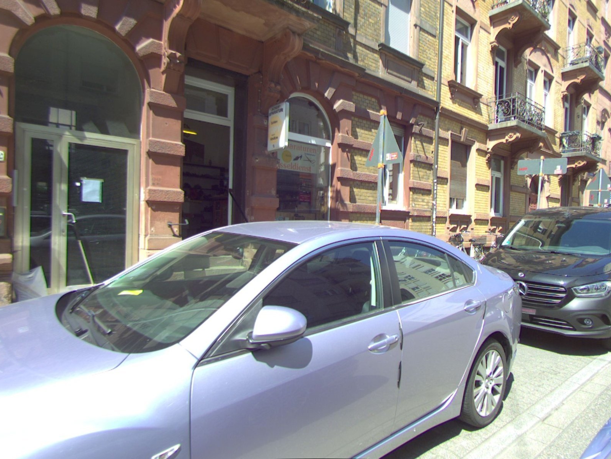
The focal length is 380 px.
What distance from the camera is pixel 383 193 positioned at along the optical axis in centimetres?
1038

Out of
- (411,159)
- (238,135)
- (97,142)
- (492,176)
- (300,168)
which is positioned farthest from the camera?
(492,176)

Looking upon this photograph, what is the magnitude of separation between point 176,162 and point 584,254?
1034cm

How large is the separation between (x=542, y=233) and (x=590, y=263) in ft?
7.05

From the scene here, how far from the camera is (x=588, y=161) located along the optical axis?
1638 centimetres

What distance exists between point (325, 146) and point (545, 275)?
4800 millimetres

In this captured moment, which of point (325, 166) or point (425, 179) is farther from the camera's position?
point (425, 179)

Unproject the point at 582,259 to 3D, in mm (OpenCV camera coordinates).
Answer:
(3346, 342, 4433)

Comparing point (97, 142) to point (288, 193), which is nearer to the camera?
point (97, 142)

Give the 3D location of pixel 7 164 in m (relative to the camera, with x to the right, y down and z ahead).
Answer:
(-9.44, -2.00, 12.46)

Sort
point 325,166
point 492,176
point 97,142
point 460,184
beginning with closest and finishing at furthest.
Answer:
point 97,142 → point 325,166 → point 460,184 → point 492,176

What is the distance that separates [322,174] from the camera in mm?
7864

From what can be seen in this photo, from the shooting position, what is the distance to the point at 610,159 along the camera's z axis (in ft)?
67.0

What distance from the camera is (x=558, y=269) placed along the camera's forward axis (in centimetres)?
419

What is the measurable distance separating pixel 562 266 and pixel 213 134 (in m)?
5.86

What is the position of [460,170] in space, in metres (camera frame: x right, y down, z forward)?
(4.74, -1.73, 11.34)

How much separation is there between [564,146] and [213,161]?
15.4 m

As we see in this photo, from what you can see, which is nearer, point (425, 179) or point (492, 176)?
point (425, 179)

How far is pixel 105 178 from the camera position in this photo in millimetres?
5679

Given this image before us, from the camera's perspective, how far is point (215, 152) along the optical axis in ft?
23.4

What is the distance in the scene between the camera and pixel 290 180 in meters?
8.54

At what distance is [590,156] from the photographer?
15832 mm

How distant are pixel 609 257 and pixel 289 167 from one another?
573 cm
